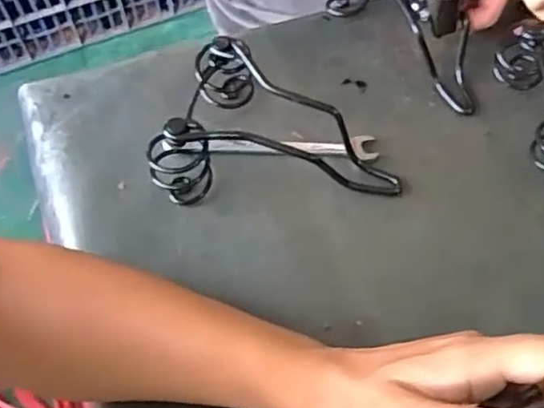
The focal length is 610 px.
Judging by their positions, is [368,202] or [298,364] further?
[368,202]

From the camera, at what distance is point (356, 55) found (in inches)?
21.44

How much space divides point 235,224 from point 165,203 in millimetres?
56

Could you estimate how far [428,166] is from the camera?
1.574ft

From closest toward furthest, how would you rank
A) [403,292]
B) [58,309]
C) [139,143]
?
1. [58,309]
2. [403,292]
3. [139,143]

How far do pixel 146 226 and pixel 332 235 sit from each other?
5.41 inches

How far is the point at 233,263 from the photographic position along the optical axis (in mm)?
435

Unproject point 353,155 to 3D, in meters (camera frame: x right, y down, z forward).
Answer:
(0.066, -0.038, 0.471)

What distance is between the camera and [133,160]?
48.2 cm

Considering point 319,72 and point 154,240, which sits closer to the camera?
point 154,240

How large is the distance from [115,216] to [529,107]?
0.347 metres

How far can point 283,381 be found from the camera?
0.324 m

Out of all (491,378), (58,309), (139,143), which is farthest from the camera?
(139,143)

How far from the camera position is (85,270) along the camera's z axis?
381 mm

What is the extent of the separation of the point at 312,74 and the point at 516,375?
0.335 metres

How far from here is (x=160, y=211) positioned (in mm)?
466

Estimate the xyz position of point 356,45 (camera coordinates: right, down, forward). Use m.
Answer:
(0.079, -0.144, 0.552)

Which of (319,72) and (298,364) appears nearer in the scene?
(298,364)

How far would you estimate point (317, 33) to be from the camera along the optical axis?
0.562 metres

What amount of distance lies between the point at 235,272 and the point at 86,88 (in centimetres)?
21.1

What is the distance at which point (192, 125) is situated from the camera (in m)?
0.432

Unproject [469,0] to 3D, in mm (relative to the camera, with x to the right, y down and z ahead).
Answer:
(172, -176, 515)

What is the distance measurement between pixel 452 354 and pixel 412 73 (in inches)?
12.24
